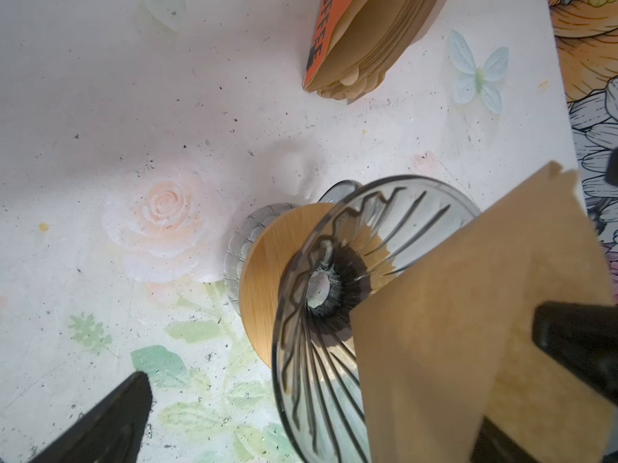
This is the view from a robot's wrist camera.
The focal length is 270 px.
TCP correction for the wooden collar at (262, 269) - left 0.4 inches, up 0.2 inches
